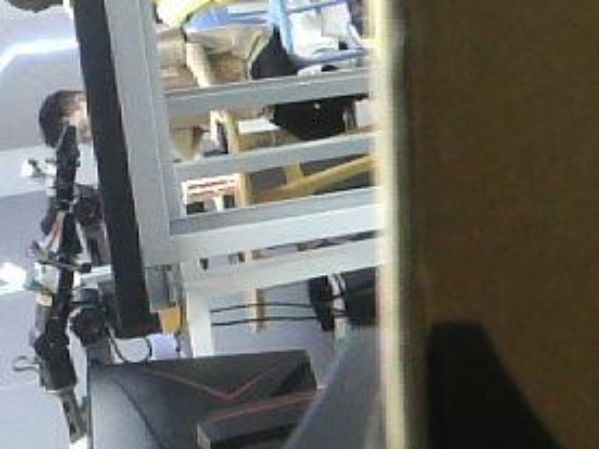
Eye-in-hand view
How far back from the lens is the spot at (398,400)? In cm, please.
Around 10.0 cm.

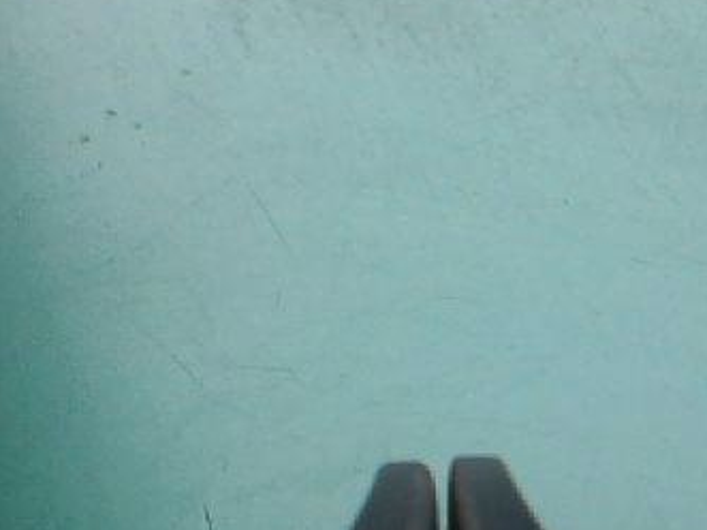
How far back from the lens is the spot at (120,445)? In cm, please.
Around 27.8 cm.

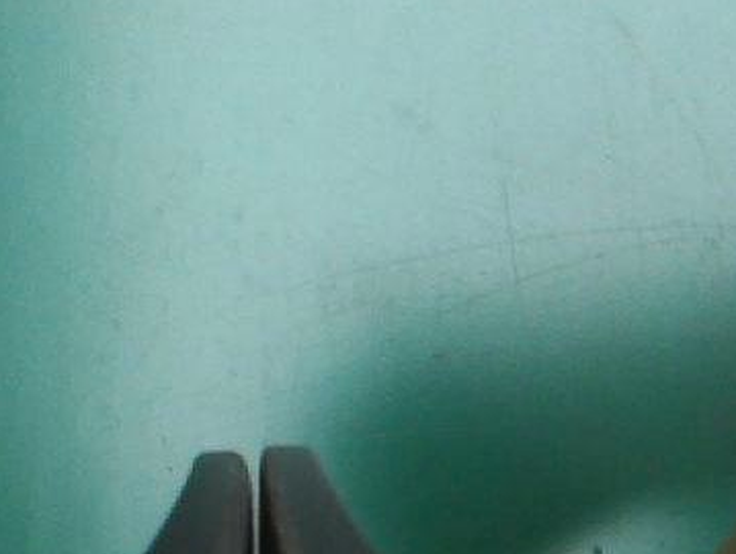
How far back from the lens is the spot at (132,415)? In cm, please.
Around 29.6 cm.

